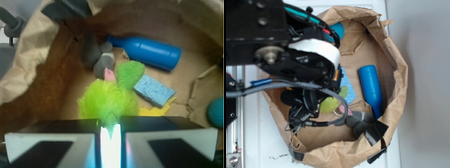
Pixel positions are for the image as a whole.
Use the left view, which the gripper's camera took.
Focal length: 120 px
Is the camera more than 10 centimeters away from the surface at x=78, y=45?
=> yes
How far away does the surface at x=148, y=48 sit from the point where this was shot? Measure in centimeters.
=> 15.9 centimeters.
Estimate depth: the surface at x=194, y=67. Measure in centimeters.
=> About 16.0 centimeters from the camera.
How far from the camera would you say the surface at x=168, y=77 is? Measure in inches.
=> Approximately 6.4 inches.
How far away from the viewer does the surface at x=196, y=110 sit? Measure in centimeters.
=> 14.8 centimeters or so.
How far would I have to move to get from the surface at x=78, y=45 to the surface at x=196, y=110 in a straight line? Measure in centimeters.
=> It's about 20.0 centimeters.
